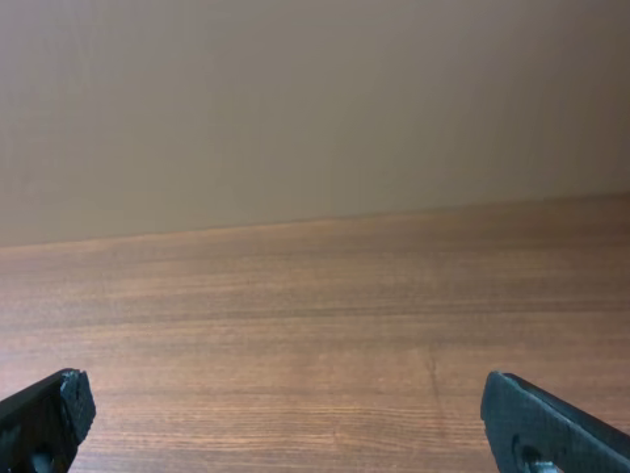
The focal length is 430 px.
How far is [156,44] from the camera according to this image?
1.703ft

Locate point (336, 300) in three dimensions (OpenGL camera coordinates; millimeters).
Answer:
(22, -66, -445)

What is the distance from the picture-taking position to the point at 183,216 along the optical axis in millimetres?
632

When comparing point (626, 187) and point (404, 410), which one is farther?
point (626, 187)

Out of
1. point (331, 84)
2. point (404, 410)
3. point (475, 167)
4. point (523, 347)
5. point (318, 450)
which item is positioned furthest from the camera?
point (475, 167)

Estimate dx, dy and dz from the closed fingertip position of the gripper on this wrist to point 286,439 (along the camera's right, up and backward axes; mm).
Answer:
(-14, -109, -205)

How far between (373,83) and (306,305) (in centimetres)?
29.2

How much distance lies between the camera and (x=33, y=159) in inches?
23.45

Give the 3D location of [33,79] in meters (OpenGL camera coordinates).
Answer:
(-0.377, 0.210, -0.542)

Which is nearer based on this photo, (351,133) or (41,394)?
(41,394)

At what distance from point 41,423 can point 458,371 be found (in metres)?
0.323

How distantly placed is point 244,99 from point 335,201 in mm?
188

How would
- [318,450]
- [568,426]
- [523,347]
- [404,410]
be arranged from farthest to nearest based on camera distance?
[523,347] → [404,410] → [318,450] → [568,426]

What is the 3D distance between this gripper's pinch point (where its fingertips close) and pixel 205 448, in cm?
24.6

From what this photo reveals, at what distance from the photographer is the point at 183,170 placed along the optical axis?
59.8 centimetres

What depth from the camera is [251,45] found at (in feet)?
1.700

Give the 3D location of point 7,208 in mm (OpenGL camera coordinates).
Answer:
(-484, 44, -635)

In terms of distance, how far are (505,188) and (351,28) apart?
29.9 cm

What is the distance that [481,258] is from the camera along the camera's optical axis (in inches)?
19.22

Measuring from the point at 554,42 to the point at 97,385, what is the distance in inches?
24.01

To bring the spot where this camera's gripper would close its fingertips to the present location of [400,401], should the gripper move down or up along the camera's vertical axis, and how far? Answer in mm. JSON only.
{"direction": "down", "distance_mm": 88}

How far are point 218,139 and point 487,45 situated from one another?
1.163 ft

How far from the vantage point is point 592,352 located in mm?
348

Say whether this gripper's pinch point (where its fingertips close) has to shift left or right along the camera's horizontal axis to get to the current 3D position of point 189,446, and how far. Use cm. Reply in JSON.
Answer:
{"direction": "left", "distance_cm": 8.4}

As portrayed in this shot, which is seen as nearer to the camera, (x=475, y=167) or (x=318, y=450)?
(x=318, y=450)

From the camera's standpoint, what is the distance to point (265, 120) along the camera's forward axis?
56.2cm

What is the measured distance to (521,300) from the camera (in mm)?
415
